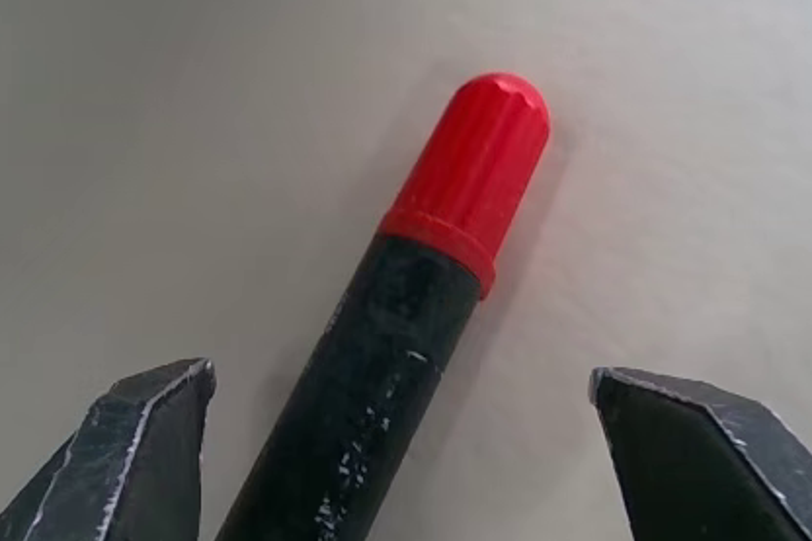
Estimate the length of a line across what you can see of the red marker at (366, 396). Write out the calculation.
Physical span ~ 1.8 cm
Edges: (307, 367), (419, 423)
Span in pixels = sqrt((419 - 307)**2 + (423 - 367)**2) = 125 px
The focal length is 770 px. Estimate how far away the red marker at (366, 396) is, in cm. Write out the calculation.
Depth = focal length * physical span / span in pixels = 770 * 1.8 / 125 = 11.1 cm
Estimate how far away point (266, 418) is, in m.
0.124
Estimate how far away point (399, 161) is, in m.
0.133
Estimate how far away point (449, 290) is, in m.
0.116
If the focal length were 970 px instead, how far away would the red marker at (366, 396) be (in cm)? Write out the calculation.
Depth = focal length * physical span / span in pixels = 970 * 1.8 / 125 = 14.0 cm
